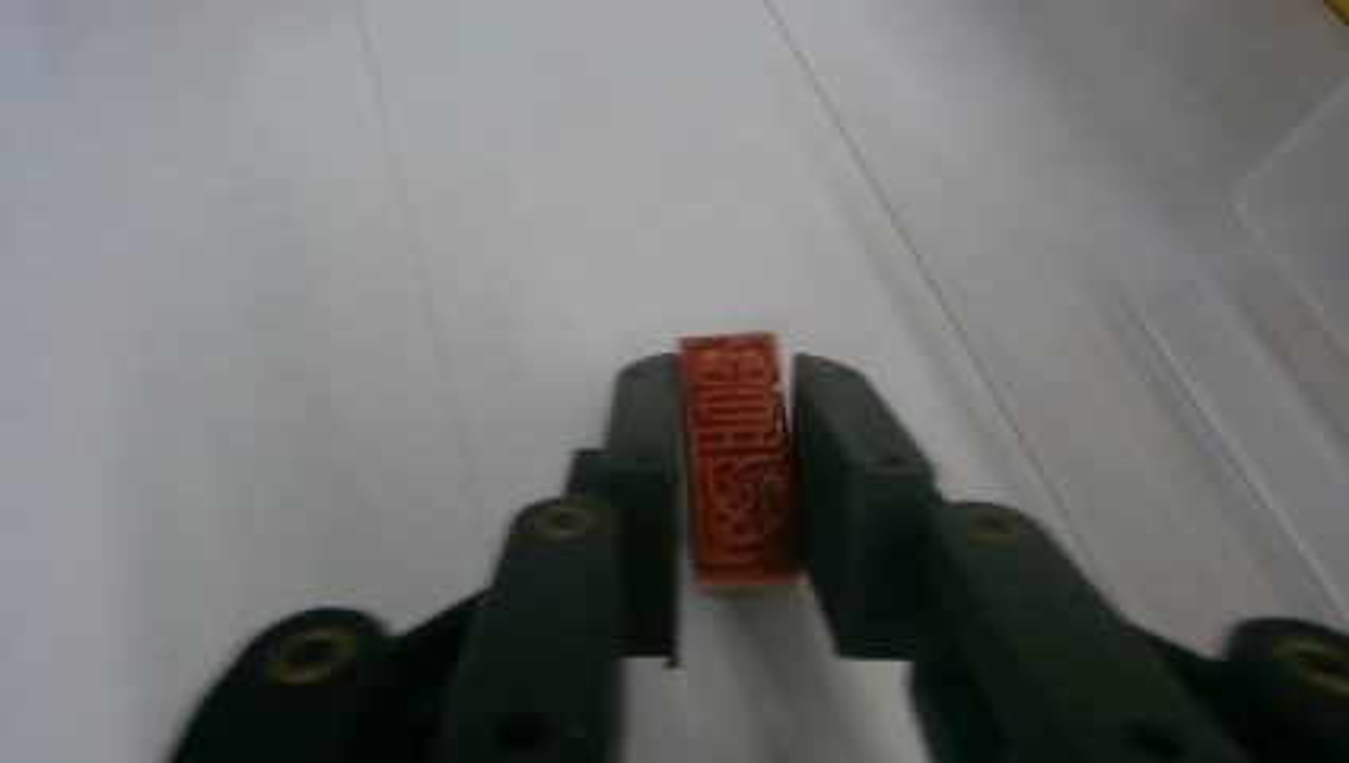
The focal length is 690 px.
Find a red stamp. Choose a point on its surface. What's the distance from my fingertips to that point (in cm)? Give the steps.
Where the fingertips would meet: at (728, 421), depth ≈ 11.2 cm
Red stamp: at (733, 459), depth ≈ 9.2 cm
Forward = object depth - fingertip depth = 9.2 - 11.2 = -2.0 cm
Right of the fingertips ≈ -0.1 cm
Down from the fingertips ≈ 0.4 cm
Distance = sqrt(forward^2 + right^2 + down^2) = sqrt((-2.0)^2 + (-0.1)^2 + 0.4^2) = 2.0 cm
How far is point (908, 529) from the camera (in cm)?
7.3
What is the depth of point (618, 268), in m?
0.14
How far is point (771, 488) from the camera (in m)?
0.09
